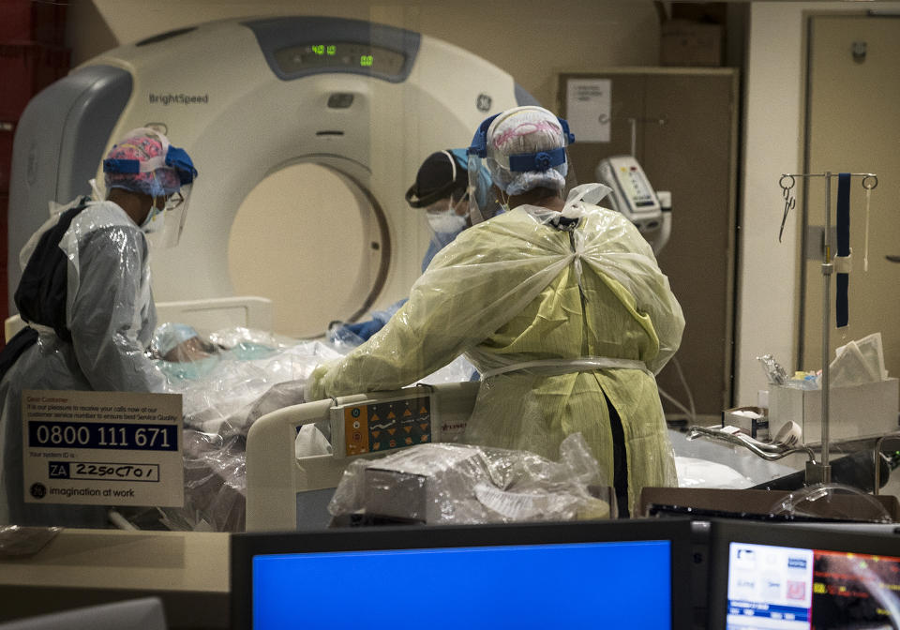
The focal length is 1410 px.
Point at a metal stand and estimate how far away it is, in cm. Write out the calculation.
Pixel: (829, 269)
Endpoints: (820, 483), (826, 171)
Apparent span = √((826 − 820)² + (483 − 171)²) = 312 px
Actual span ≈ 102.6 cm
Depth = focal length × actual span ÷ apparent span = 1410 × 102.6 ÷ 312 = 463.7 cm
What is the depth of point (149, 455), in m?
4.171
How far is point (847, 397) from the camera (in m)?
4.664
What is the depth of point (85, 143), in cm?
546.9
